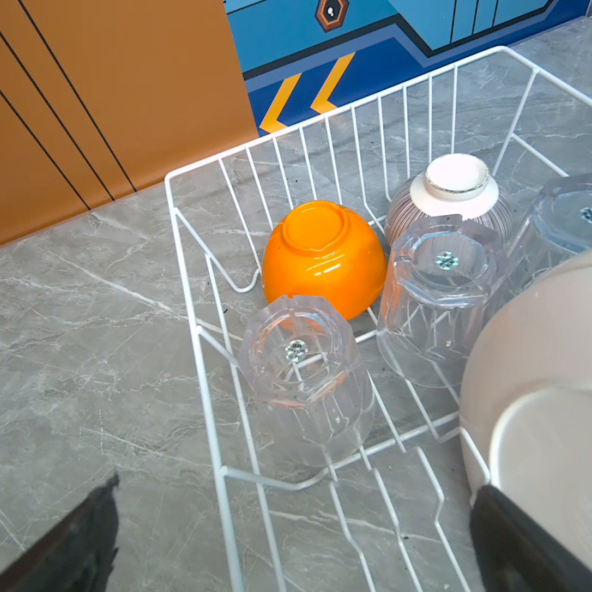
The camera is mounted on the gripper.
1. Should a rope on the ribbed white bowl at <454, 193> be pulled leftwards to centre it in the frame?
yes
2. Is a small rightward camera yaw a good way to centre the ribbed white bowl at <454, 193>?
yes
